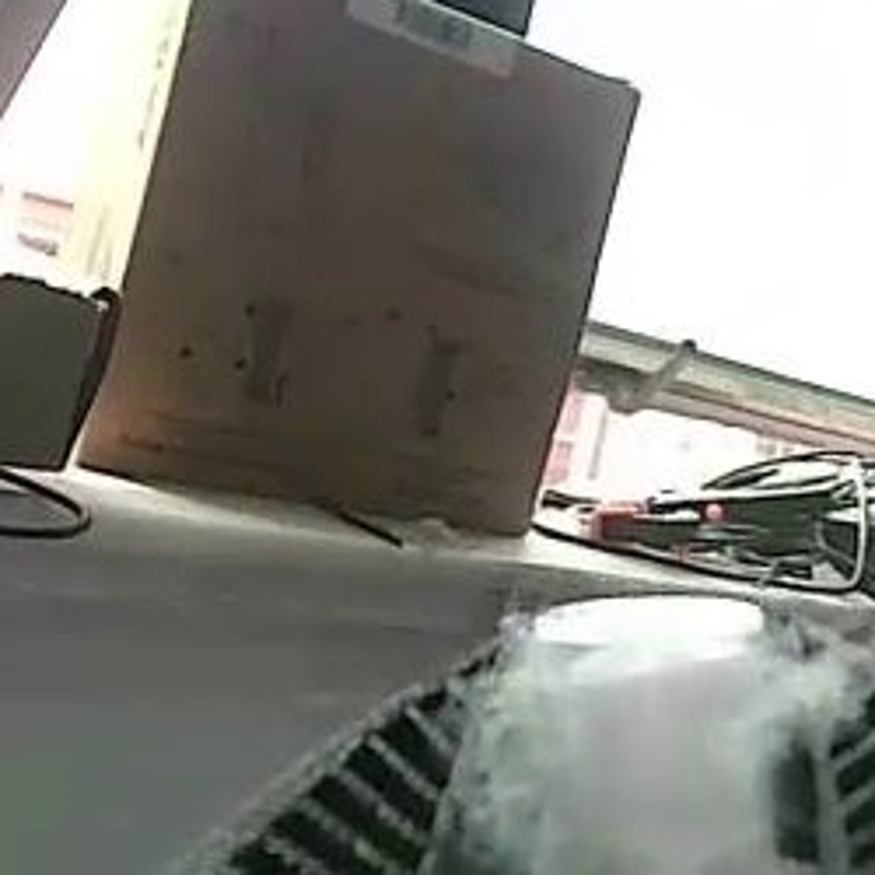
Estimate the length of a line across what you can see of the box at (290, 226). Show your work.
Physical size ≈ 21.0 cm
Opposite edges: (93, 174), (587, 305)
Size in the image = √((587 − 93)² + (305 − 174)²) = 511 px
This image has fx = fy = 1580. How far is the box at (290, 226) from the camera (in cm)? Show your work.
Distance from the camera = focal length × physical size ÷ size in the image = 1580 × 21.0 ÷ 511 = 64.9 cm
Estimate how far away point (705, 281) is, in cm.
162.7
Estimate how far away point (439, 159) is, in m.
0.645
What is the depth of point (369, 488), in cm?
64.1
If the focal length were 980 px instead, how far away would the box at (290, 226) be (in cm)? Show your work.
Distance from the camera = focal length × physical size ÷ size in the image = 980 × 21.0 ÷ 511 = 40.3 cm
